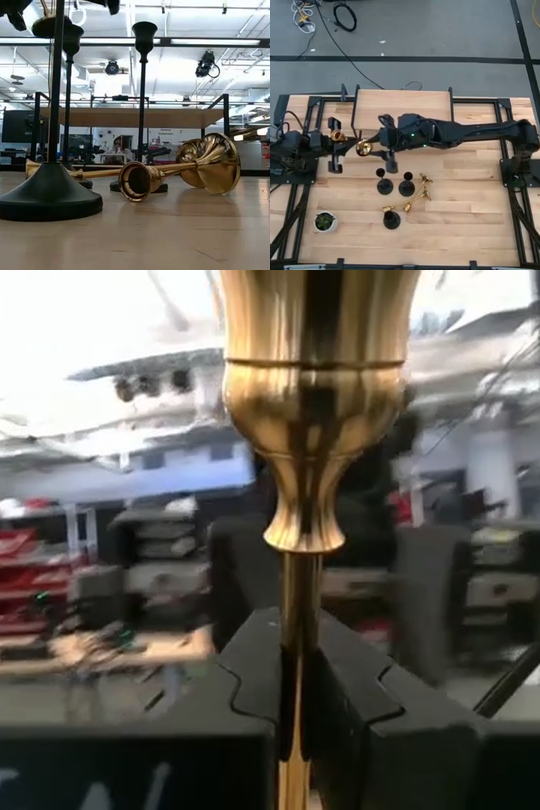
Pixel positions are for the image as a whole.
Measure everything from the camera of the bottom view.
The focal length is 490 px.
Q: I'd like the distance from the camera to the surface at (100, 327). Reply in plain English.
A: About 3.60 meters.
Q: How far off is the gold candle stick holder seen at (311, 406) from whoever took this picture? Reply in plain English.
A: Roughly 0.08 meters.
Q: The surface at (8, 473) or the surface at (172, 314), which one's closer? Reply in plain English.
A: Should be the surface at (172, 314).
